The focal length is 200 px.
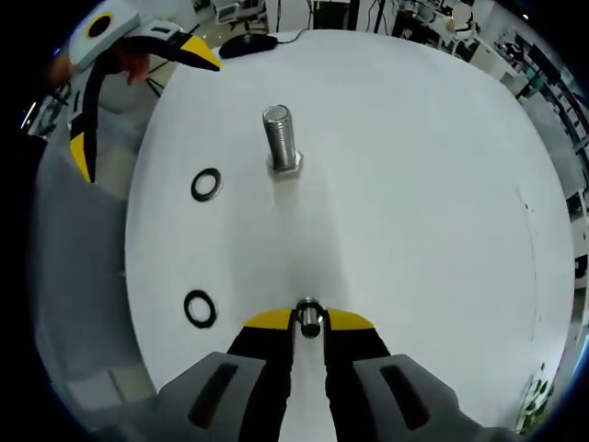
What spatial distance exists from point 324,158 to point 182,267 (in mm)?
166

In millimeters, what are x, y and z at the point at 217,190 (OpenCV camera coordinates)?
(-78, -33, 170)

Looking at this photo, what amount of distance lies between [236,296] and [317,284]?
0.215 feet

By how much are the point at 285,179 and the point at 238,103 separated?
0.437 ft

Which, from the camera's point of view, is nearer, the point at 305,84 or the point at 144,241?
the point at 144,241

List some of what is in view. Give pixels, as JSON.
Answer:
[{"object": "small silver upright bolt", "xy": [308, 319]}]

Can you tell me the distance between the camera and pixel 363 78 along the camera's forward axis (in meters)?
0.21

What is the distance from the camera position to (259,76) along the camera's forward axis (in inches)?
8.56

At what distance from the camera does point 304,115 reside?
0.19 metres

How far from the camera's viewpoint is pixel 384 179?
16.8cm

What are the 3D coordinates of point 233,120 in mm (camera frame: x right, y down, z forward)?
(-79, -123, 194)

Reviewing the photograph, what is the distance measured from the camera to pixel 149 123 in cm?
21.1

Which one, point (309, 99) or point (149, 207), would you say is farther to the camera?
point (309, 99)

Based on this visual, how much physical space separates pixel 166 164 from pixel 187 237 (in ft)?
0.34

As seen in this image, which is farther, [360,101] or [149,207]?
[360,101]

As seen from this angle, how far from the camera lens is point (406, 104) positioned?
19.7 centimetres

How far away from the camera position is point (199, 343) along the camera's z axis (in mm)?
134

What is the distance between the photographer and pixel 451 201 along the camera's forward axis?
16.0cm
